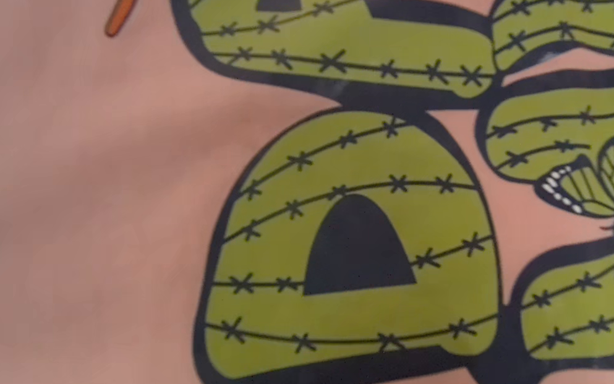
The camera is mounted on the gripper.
Prompt: How far is point (177, 184) from me, looking through this camera?
Response: 11.5 centimetres

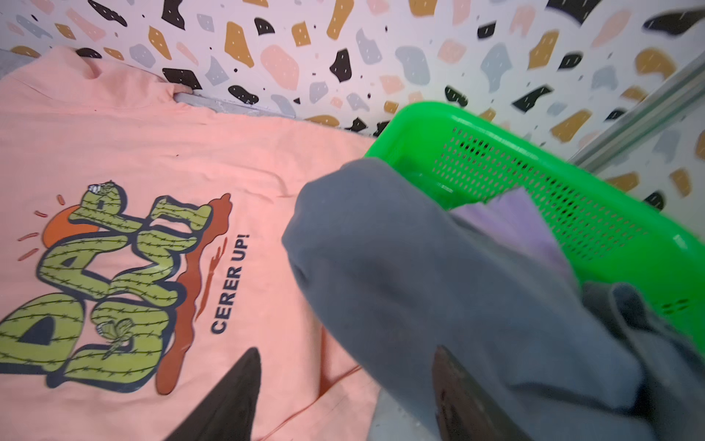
Prompt: How far is point (55, 76) from me, looking through this camera?
Response: 37.2 centimetres

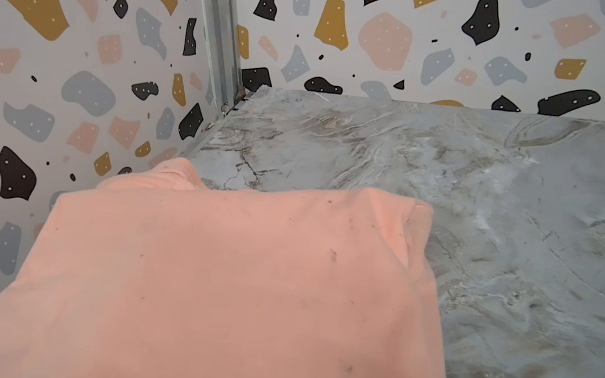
Prompt: How far is point (401, 365) from me, looking through this camera?
Response: 15.2 centimetres

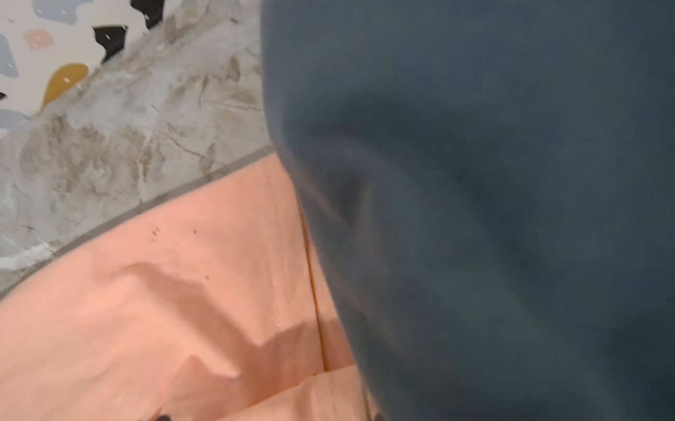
Prompt: How far is point (53, 269) from me, looking through this camera?
Response: 21.3 centimetres

